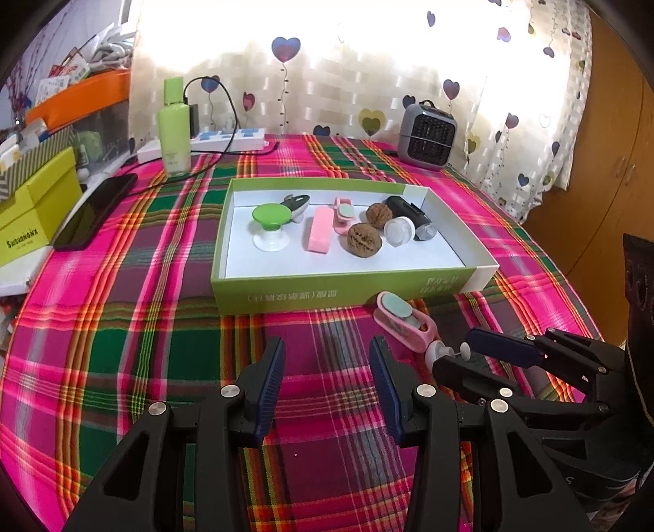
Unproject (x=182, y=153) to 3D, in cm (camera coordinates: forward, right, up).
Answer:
(28.6, -20.7, 17.9)

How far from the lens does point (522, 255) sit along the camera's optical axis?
0.940 ft

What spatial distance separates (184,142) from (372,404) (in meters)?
0.383

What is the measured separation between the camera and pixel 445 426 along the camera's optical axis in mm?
59

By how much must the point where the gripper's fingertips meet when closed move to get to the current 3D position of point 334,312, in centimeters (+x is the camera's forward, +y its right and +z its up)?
(5.0, 0.6, 1.0)

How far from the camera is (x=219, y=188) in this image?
0.922ft

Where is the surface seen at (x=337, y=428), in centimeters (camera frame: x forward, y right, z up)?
(12.4, 0.6, -8.4)

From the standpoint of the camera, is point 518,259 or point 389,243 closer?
point 389,243

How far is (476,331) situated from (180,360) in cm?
19.7

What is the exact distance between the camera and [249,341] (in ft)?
0.506

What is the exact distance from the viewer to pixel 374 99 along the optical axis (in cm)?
49.8

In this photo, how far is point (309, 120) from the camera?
503 millimetres

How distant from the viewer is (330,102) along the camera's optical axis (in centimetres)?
48.4

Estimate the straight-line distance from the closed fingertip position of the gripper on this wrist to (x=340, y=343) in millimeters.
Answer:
36

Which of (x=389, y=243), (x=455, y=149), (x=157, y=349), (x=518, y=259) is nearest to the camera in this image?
(x=157, y=349)

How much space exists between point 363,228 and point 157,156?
0.411 metres

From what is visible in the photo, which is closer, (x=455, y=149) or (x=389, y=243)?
(x=389, y=243)

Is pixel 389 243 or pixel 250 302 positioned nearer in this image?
pixel 250 302

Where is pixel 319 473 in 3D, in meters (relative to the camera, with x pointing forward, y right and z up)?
(0.104, -0.004, -0.103)

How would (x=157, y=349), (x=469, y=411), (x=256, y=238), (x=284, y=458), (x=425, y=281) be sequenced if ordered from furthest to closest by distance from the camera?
1. (x=256, y=238)
2. (x=425, y=281)
3. (x=157, y=349)
4. (x=284, y=458)
5. (x=469, y=411)

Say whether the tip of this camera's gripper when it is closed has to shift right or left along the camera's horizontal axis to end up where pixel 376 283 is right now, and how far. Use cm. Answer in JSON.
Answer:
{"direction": "right", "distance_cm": 3.4}

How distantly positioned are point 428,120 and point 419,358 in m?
0.437

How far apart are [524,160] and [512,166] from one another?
61mm

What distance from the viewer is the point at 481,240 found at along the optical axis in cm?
29.0

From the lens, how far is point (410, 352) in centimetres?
16.4

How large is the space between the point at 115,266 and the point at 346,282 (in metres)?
0.213

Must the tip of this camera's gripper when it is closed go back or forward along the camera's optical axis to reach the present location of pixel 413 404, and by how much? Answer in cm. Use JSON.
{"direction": "back", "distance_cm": 5.7}
